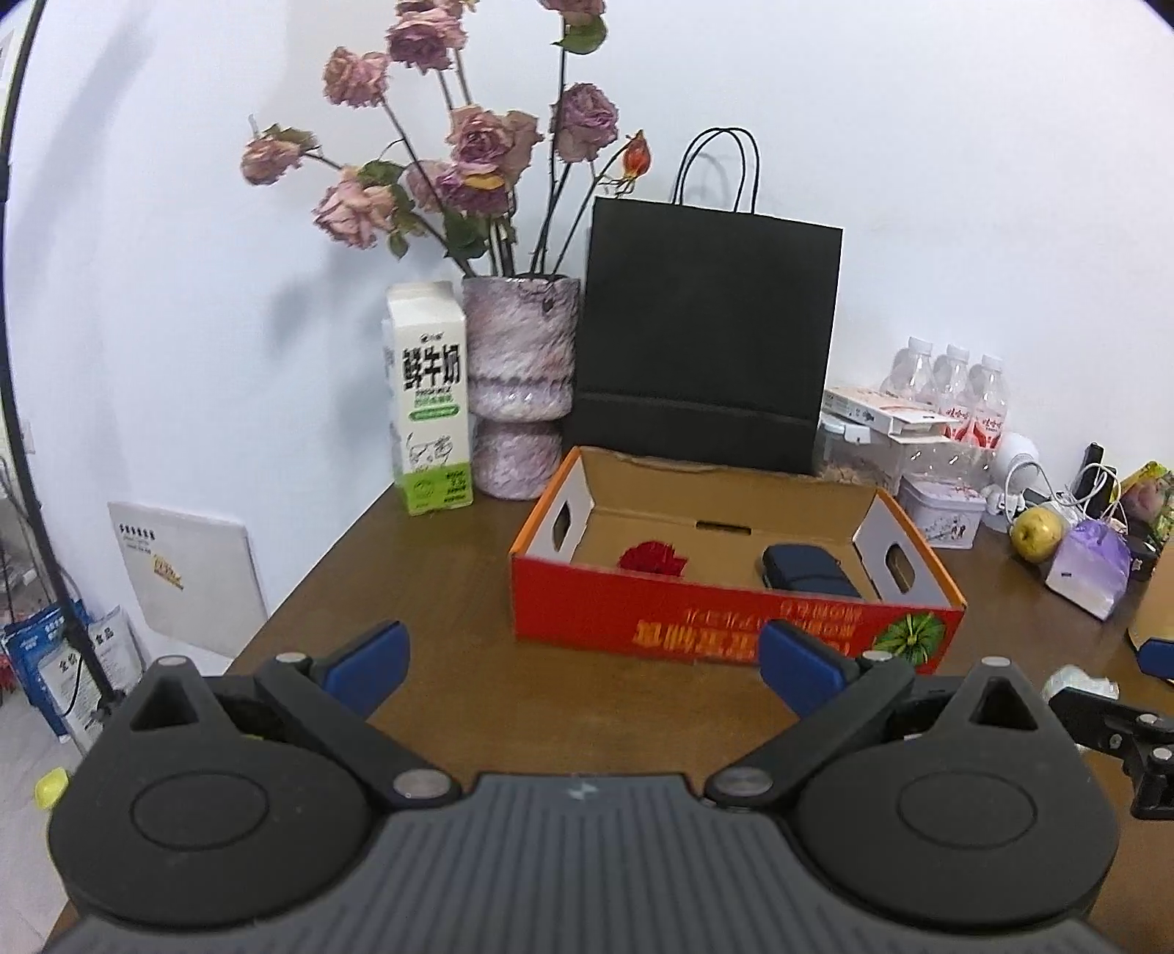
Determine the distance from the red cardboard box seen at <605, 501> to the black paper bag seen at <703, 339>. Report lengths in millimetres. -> ~193 mm
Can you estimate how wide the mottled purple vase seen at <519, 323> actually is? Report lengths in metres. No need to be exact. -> Somewhere near 0.10 m.
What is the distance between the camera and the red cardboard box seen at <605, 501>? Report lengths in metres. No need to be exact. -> The depth is 0.57 m.
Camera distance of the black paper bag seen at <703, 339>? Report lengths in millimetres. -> 512 mm.
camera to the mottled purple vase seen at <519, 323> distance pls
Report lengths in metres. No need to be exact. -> That's 0.51 m.
